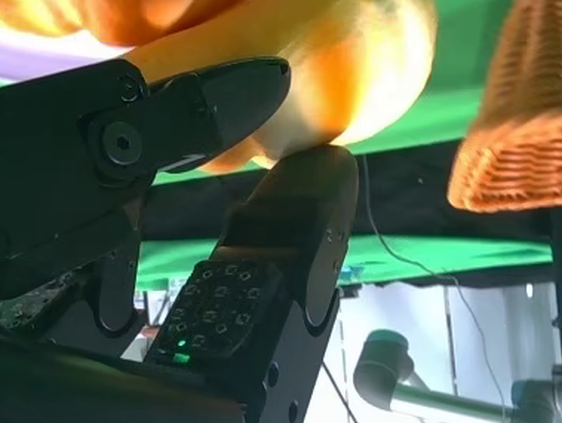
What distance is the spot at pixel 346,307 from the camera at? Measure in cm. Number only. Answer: 188.8
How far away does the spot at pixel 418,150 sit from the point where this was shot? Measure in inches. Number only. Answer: 32.3
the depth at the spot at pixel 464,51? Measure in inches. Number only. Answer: 13.4
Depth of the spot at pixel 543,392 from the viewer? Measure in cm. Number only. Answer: 130.9
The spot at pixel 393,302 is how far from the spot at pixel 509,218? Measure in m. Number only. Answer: 1.101
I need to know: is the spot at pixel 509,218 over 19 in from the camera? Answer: yes
